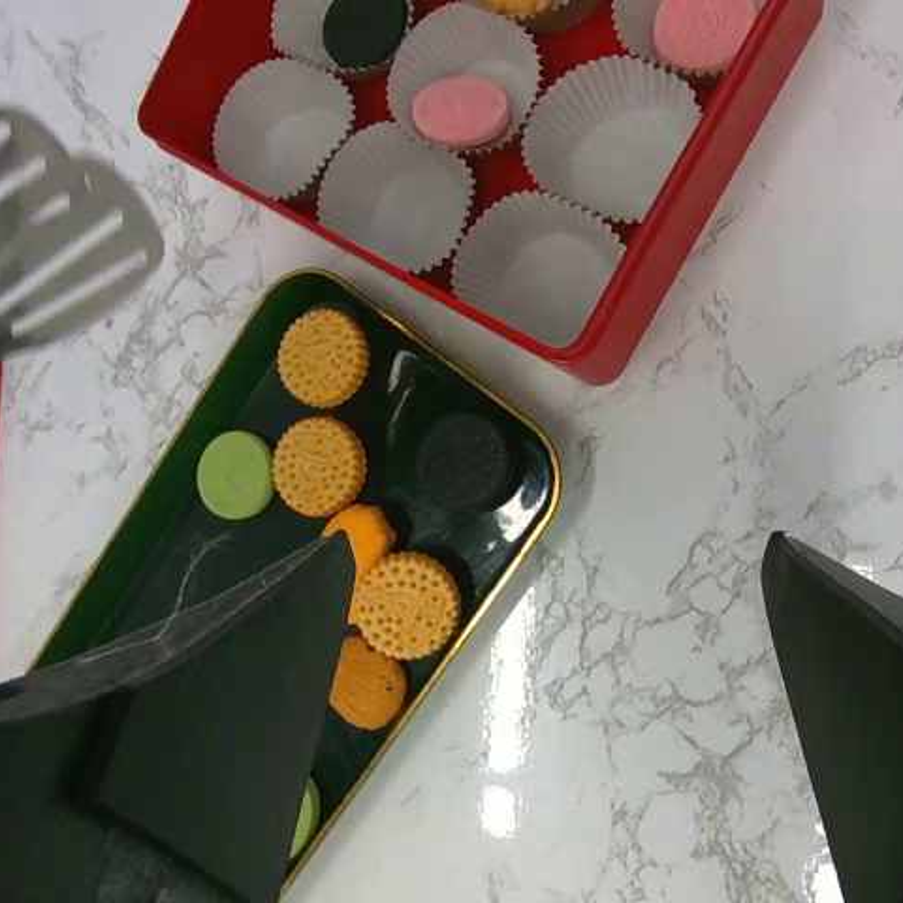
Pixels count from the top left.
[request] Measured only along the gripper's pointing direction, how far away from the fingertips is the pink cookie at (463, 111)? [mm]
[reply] 256 millimetres or so.
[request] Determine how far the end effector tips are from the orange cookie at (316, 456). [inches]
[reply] 9.1 inches away.
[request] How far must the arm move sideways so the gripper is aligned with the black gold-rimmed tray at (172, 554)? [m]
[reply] I'd say 0.203 metres to the left.
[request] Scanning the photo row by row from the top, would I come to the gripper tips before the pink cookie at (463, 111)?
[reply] No.
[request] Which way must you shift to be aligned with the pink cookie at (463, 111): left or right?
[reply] Left!
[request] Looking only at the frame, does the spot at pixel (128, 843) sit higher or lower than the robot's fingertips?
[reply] In the frame, the spot at pixel (128, 843) appears lower than the robot's fingertips.
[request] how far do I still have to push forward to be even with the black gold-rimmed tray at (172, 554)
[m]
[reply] I'd say 0.129 metres.
